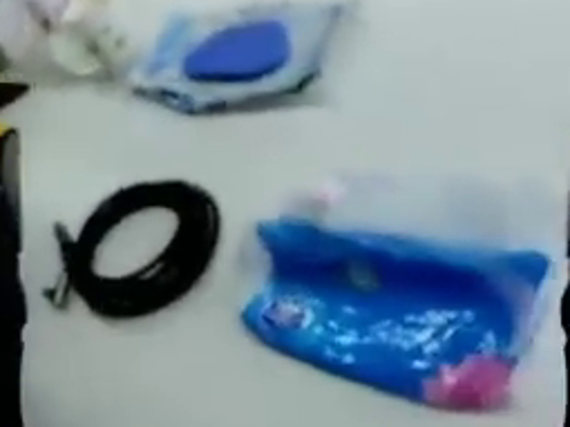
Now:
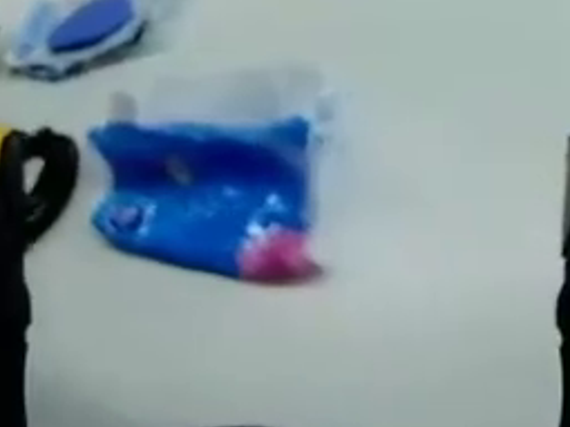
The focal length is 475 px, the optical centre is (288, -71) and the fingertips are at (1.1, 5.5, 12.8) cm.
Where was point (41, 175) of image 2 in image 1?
[173, 237]
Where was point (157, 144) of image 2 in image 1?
[345, 251]
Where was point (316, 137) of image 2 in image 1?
[548, 272]
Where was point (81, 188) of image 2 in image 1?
[225, 264]
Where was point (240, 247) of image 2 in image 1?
[429, 373]
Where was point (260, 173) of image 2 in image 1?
[462, 294]
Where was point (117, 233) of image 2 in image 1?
[272, 332]
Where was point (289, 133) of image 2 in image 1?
[517, 264]
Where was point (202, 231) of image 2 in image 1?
[382, 347]
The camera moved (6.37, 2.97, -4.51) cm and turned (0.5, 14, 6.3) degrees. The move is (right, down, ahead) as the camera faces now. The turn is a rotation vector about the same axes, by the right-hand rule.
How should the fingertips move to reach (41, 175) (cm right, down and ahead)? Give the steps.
In image 1: (173, 237)
Lens distortion: large, but it has little effect on this depth
With the camera's turn undone = (173, 237) rotated by (-0.5, -14, -6.3) degrees = (79, 289)
Shift in y = 289 - 175 = 114 px
Pixels from centre = 289 - (-71) = 360 px
Depth = (focal length * move down - pixels from centre * move ahead) / shift = (475 * 2.97 - 360 * (-4.51)) / 114 = (1410.75 - (-1623.6)) / 114 = 3034.35 / 114 = 26.6 cm
Right of the camera: about -17.2 cm
Down from the camera: about 17.2 cm
From the fingertips = (right, down, depth) - fingertips = (-17.2, 17.2, 26.6) - (1.1, 5.5, 12.8) = (-18.3, 11.7, 13.8) cm
Between the fingers? no
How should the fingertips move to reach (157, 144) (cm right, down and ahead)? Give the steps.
In image 1: (345, 251)
Lens distortion: too large to triangulate
Depth by eye: about 21.3 cm
Right of the camera: about -6.5 cm
Down from the camera: about 10.7 cm
From the fingertips = (right, down, depth) - fingertips = (-6.5, 10.7, 21.3) - (1.1, 5.5, 12.8) = (-7.6, 5.2, 8.5) cm
Between the fingers? no
